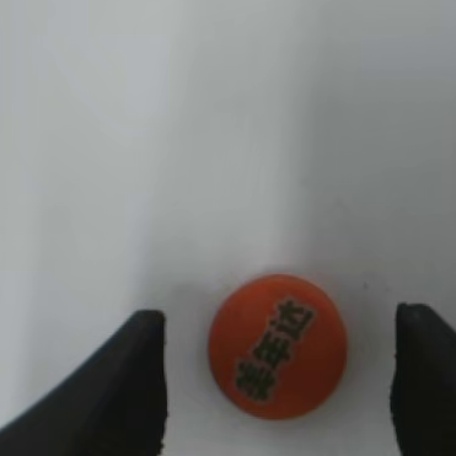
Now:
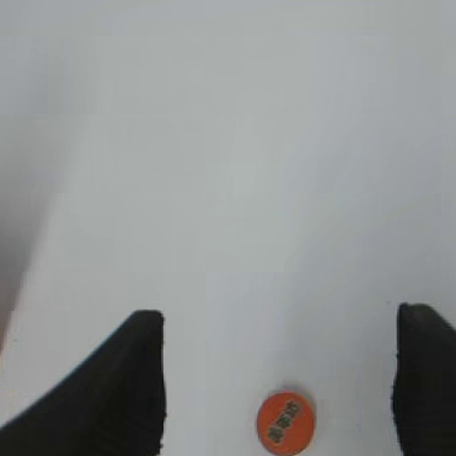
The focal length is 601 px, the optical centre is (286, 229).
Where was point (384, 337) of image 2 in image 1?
out of view
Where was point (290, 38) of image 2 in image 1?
out of view
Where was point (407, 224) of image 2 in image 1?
out of view
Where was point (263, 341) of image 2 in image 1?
[205, 166]
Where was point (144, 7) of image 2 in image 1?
out of view
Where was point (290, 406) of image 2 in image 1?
[278, 323]
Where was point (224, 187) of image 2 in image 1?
out of view
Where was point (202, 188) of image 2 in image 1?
out of view
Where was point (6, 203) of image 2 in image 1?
out of view
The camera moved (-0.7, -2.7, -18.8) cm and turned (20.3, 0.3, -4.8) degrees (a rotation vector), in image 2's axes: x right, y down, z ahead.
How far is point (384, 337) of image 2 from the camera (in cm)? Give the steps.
In image 1: out of view, so can't triangulate
Depth by eye ~ 31.7 cm
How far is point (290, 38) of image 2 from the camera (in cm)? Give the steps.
In image 1: out of view, so can't triangulate
Depth by eye ~ 39.9 cm
